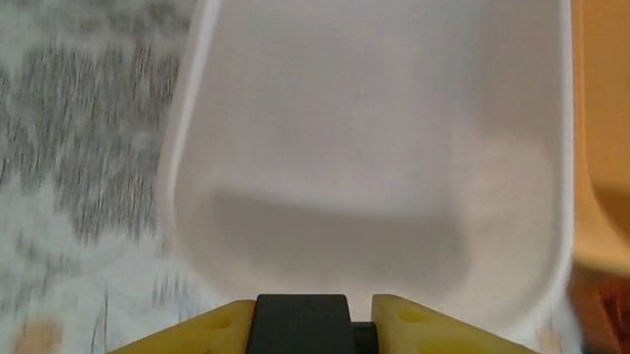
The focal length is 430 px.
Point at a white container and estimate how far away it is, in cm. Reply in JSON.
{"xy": [381, 95], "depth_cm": 24.5}
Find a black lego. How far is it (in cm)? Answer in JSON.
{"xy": [299, 340], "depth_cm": 7.6}
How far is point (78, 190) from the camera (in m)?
0.214
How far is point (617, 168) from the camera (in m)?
0.251
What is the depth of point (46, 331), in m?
0.198
